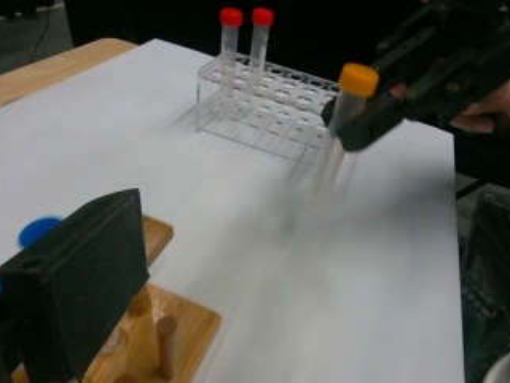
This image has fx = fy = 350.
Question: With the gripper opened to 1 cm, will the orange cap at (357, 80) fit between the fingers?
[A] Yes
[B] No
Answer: B

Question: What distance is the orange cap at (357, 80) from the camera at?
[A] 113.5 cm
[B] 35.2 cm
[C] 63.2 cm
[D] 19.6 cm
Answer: D

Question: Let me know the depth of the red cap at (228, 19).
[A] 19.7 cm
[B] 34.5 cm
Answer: B

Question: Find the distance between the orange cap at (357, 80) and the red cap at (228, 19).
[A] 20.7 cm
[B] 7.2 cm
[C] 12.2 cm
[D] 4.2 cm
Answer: A

